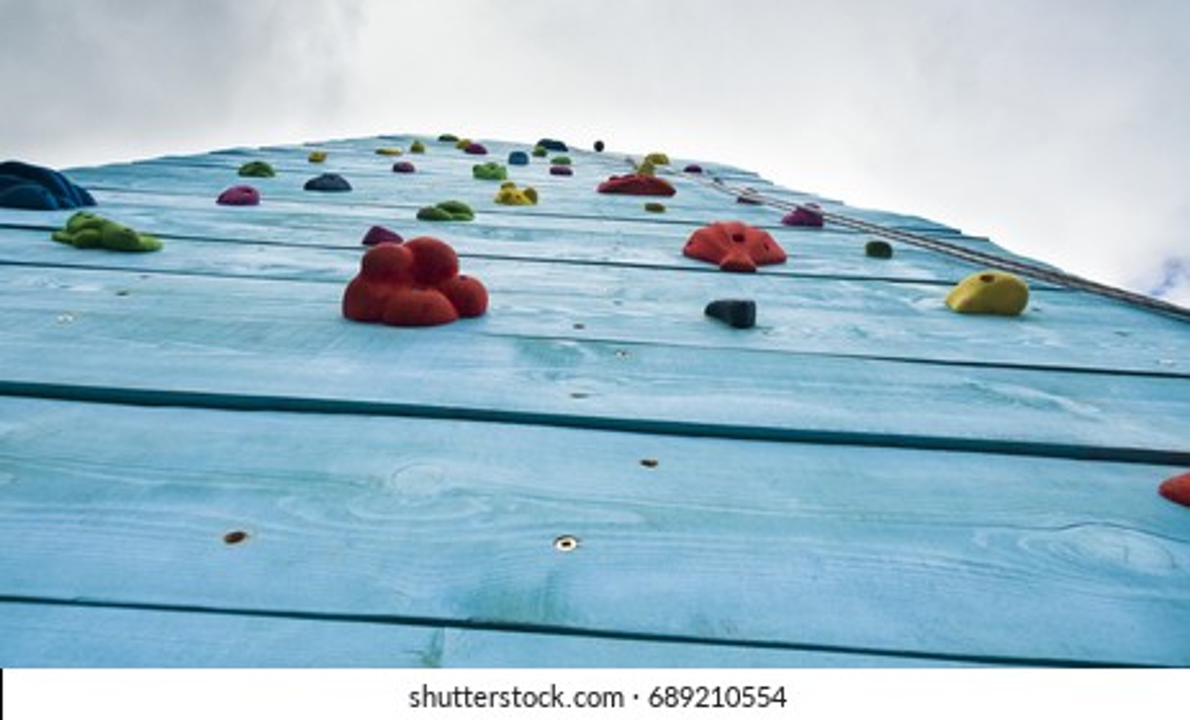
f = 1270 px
- Where along the depth axis is the yellow climbing hold at column 990, row 294, counting from the camera? Answer in m.
- Roughly 1.82 meters
- How far is the green climbing hold at column 104, row 235 from where the picture was taken? Answer in m.
- Roughly 1.94 meters
- How far away from the viewer does the climbing hold at column 412, row 286 sit? Answer in m.
- Roughly 1.62 meters
- Checking: how far is pixel column 1021, row 608 from my camera right now? Answer in m.
- Roughly 1.04 meters
- Check whether the distance from the camera to pixel column 438, row 603 is below 0.5 meters. Answer yes or no.
- No
